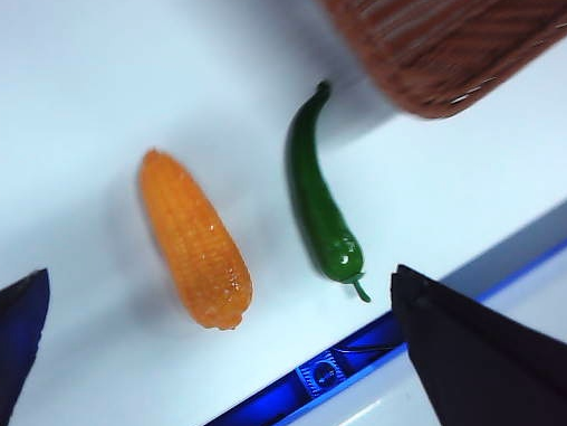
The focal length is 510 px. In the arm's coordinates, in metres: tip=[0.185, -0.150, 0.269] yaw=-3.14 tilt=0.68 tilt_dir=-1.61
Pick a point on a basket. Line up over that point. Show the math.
Basket: pixel (439, 2)
Going straight down, the gripper lands at: (212, 323)
Offset right in the picture: about 0.177 m
Offset up in the picture: about 0.243 m
Picture right, in the arm's axes = (cos(yaw), sin(yaw)) = (cos(-3.14), sin(-3.14)) = (-1.000, -0.002)
Picture up, in the arm's axes = (-sin(yaw), cos(yaw)) = (0.002, -1.000)
Move = offset right * picture right + offset up * picture up = 0.177 * (-1.000, -0.002) + 0.243 * (0.002, -1.000) = (-0.177, -0.243) m
Goal = tip + move = (0.185, -0.150) + (-0.177, -0.243) = (0.008, -0.393) m
Length of the move = sqrt((-0.177)^2 + (-0.243)^2) = 0.301 m
Lined up to begin with (within 0.02 m)? 0.301 >= 0.02, so no
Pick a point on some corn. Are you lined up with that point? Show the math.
Corn: pixel (192, 238)
Going straight down, the gripper lands at: (212, 323)
Offset right in the picture: about -0.013 m
Offset up in the picture: about 0.052 m
Picture right, in the arm's axes = (cos(yaw), sin(yaw)) = (cos(-3.14), sin(-3.14)) = (-1.000, -0.002)
Picture up, in the arm's axes = (-sin(yaw), cos(yaw)) = (0.002, -1.000)
Move = offset right * picture right + offset up * picture up = -0.013 * (-1.000, -0.002) + 0.052 * (0.002, -1.000) = (0.013, -0.052) m
Goal = tip + move = (0.185, -0.150) + (0.013, -0.052) = (0.198, -0.202) m
Length of the move = sqrt(0.013^2 + (-0.052)^2) = 0.054 m
Lined up (within 0.02 m)? 0.054 >= 0.02, so no
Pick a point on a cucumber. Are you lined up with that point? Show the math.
Cucumber: pixel (320, 192)
Going straight down, the gripper lands at: (212, 323)
Offset right in the picture: about 0.077 m
Offset up in the picture: about 0.090 m
Picture right, in the arm's axes = (cos(yaw), sin(yaw)) = (cos(-3.14), sin(-3.14)) = (-1.000, -0.002)
Picture up, in the arm's axes = (-sin(yaw), cos(yaw)) = (0.002, -1.000)
Move = offset right * picture right + offset up * picture up = 0.077 * (-1.000, -0.002) + 0.090 * (0.002, -1.000) = (-0.077, -0.090) m
Goal = tip + move = (0.185, -0.150) + (-0.077, -0.090) = (0.108, -0.240) m
Length of the move = sqrt((-0.077)^2 + (-0.090)^2) = 0.118 m
Lined up (within 0.02 m)? 0.118 >= 0.02, so no
